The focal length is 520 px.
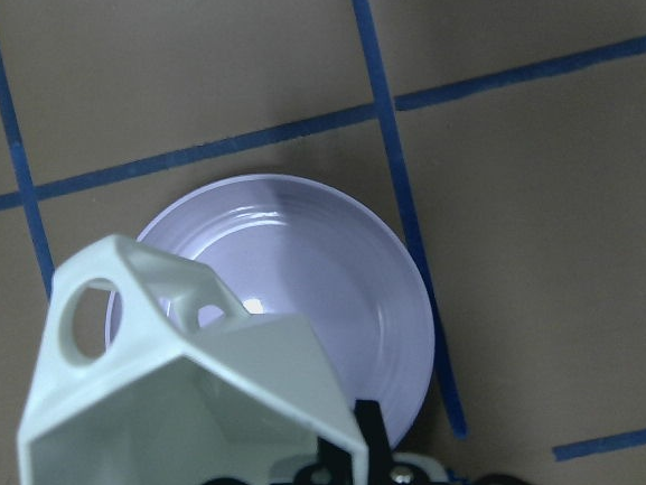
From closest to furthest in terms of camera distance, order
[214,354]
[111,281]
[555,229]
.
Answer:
[214,354] → [111,281] → [555,229]

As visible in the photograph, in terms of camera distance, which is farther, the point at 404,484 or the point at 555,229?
the point at 555,229

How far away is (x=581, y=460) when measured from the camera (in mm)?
338

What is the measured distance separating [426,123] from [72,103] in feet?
0.74

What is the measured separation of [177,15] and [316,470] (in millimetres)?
297

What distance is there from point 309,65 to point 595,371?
0.27 m

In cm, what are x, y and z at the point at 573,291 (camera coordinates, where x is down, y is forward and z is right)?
(3.1, 32.9, 15.8)

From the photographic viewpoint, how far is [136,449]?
0.17 metres

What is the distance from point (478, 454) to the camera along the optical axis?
34.0cm

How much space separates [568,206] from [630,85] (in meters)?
0.08

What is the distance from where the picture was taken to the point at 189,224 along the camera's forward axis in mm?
317

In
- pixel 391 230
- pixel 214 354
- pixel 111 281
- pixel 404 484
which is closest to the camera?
pixel 404 484

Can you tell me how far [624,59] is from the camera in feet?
1.03

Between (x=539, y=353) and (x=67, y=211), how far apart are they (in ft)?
1.04

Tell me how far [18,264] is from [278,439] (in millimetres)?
231

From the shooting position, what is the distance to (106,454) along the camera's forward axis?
16.1cm

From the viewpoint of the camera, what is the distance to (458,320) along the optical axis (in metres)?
0.33

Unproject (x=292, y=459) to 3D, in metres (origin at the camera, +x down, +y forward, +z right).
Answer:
(0.086, 0.206, -0.012)

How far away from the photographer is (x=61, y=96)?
32.8 cm

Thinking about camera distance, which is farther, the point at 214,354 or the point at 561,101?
the point at 561,101

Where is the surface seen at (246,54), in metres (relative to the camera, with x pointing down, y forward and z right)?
(-0.118, 0.322, -0.048)

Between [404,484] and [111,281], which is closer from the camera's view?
[404,484]

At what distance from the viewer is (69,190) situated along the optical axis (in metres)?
0.33
